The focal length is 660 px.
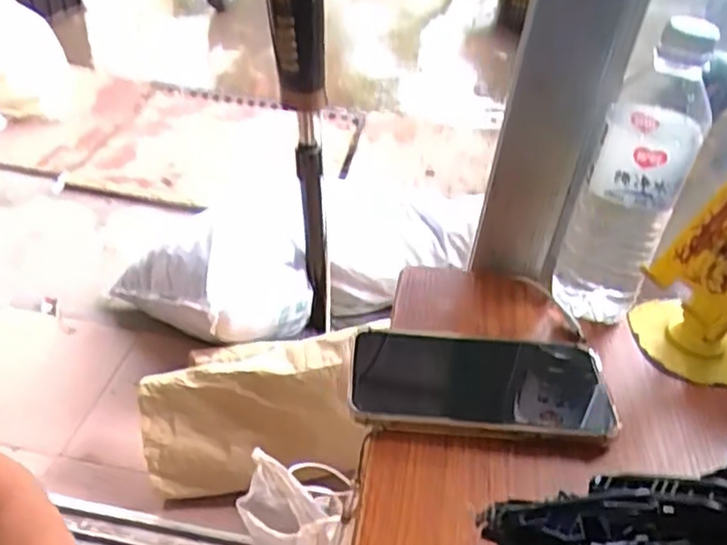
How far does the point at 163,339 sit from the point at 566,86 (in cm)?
98.6

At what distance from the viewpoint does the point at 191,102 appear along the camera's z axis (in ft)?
7.321

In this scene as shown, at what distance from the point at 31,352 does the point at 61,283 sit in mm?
231

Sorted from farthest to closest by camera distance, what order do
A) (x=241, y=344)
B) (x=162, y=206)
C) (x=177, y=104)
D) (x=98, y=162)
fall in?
(x=177, y=104) > (x=98, y=162) > (x=162, y=206) > (x=241, y=344)

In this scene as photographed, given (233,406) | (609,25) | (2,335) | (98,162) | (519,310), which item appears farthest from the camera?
(98,162)

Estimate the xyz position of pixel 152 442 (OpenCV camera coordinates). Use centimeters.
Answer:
(-30.8, 24.8, 97.0)

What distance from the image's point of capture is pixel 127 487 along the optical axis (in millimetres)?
1016

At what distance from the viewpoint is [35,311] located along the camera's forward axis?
1.294m

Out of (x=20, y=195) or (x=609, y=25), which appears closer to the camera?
(x=609, y=25)

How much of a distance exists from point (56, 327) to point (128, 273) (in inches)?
6.52

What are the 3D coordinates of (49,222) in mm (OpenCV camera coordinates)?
(-770, -124, 1628)

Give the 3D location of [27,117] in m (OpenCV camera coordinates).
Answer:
(-0.940, -0.434, 1.855)

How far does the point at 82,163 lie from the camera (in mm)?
1842

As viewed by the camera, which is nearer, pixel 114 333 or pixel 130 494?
pixel 130 494

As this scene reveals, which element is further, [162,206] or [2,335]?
[162,206]

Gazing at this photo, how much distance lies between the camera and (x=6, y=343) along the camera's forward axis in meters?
1.248

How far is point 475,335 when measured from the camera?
0.471 meters

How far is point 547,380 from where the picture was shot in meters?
0.562

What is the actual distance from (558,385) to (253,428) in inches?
21.61

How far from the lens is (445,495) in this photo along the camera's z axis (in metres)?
0.373

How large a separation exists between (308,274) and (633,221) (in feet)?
2.587

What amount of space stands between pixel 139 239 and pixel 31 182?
413 millimetres

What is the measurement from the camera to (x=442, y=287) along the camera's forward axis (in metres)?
0.522
